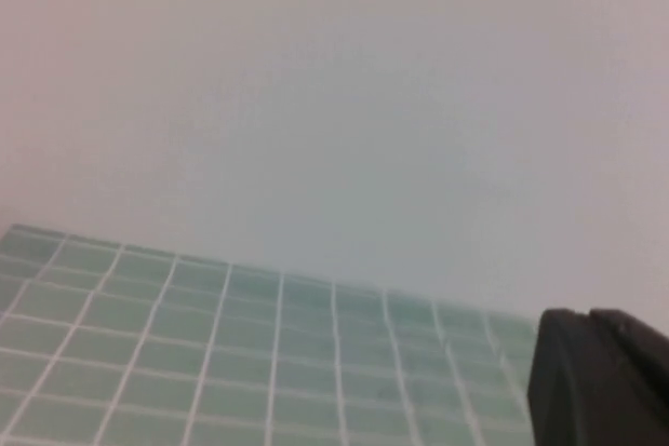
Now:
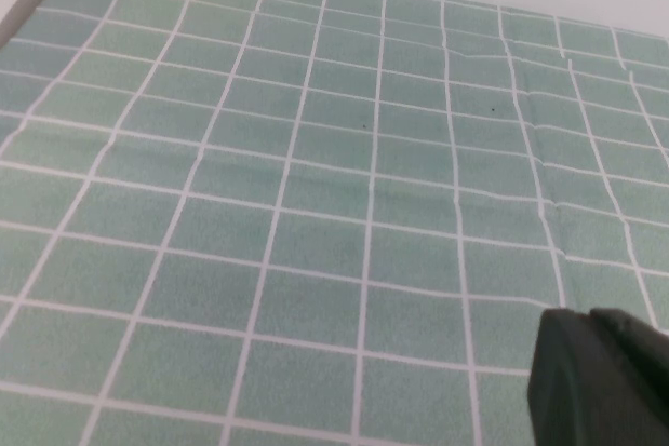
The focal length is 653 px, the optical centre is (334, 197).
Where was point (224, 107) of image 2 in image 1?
[119, 404]
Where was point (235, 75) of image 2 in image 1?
[132, 368]
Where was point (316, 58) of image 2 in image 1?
[213, 348]
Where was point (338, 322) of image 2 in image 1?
out of view
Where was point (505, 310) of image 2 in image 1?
out of view
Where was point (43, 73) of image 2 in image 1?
out of view
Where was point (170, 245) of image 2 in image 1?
out of view
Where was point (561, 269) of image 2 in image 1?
out of view
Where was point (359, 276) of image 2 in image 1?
out of view
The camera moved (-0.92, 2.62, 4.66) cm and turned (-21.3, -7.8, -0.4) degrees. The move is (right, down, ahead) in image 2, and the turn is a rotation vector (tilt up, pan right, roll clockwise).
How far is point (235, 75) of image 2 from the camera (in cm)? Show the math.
Same point in image 1: (132, 368)
Lens distortion: small
Without the rotation = (132, 368) rotated by (21.3, 7.8, 0.4) degrees = (230, 118)
Parallax in y = 118 - 75 = 43 px
Pixels from centre = 118 - 197 = -79 px
Depth = (focal length × move down - pixels from centre × move ahead) / parallax = (653 × 2.62 - (-79) × 4.66) / 43 = (1710.86 - (-368.14)) / 43 = 2079 / 43 = 48.3 cm
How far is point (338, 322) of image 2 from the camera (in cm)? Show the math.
Same point in image 1: out of view, so can't triangulate
Estimated depth ≈ 32.9 cm
